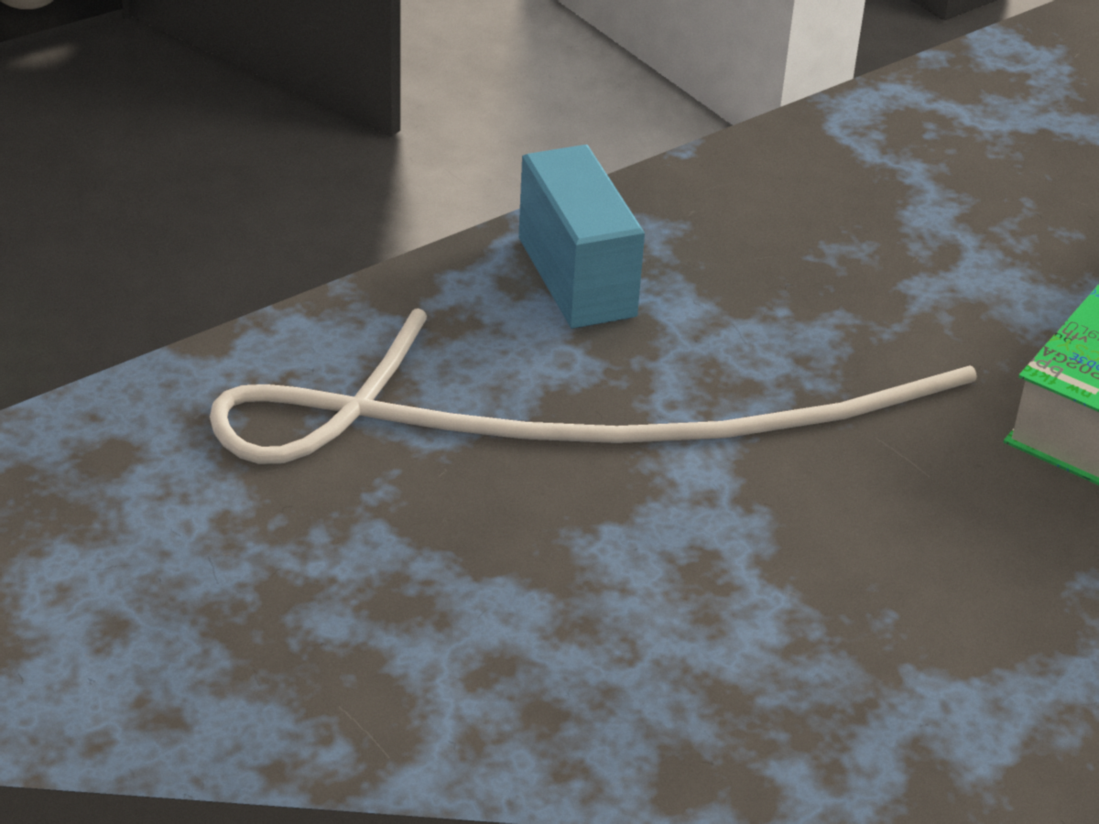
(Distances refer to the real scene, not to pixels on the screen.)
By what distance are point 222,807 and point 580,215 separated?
0.224 m

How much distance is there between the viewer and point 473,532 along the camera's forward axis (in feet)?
1.934

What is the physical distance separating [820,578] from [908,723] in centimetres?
5.3

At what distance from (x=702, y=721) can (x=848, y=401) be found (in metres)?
0.129

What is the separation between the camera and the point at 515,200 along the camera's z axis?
6.823 feet

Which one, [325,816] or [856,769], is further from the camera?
[856,769]

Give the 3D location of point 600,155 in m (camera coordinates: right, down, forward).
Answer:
(0.049, -0.250, 2.144)

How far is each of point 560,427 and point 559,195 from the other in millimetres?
78

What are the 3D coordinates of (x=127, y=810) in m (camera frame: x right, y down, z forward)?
(-0.095, 0.090, 0.497)

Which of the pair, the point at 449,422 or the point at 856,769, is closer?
the point at 856,769

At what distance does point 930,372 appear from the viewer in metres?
0.651

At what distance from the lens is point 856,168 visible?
73.2 cm

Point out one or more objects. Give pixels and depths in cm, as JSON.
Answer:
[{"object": "block", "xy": [581, 235], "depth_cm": 63.9}]

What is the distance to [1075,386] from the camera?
608mm

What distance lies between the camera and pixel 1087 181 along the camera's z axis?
73.2cm

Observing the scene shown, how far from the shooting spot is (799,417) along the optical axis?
62.6 cm

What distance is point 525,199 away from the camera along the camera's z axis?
2.221 ft

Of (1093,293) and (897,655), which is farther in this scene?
(1093,293)
